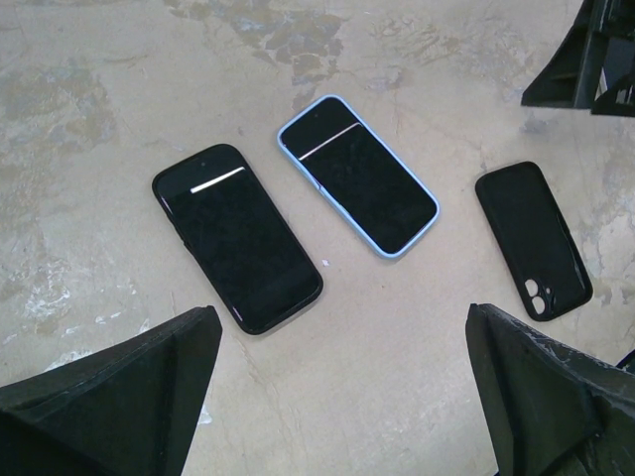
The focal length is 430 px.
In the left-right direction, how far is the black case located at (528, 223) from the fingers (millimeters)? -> Right: 167 mm
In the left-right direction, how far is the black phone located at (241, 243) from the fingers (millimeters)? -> Left: 92 mm
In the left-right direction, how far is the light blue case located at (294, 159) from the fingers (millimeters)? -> Left: 54 mm
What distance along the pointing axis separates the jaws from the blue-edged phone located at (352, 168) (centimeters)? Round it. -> 22 cm
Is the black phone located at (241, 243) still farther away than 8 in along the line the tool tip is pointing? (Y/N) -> N
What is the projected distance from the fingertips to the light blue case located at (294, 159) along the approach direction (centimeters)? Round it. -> 22 cm
